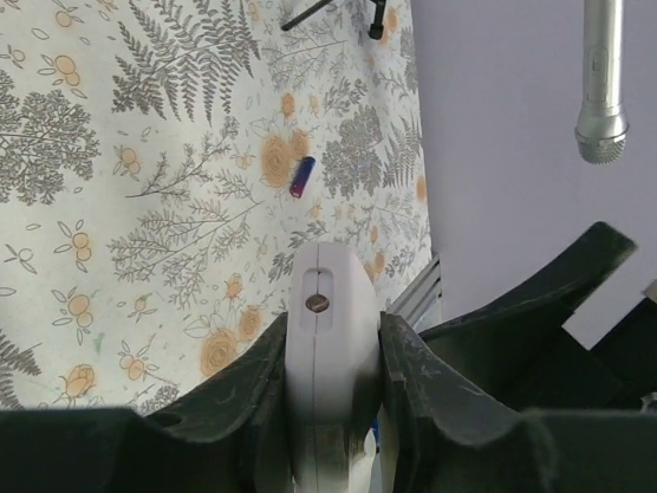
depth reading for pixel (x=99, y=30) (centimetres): 30
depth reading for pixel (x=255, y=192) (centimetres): 43
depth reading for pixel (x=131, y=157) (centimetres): 32
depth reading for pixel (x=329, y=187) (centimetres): 53
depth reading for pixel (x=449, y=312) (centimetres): 87
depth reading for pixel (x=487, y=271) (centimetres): 81
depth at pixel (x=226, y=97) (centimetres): 39
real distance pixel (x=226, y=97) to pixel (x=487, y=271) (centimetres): 56
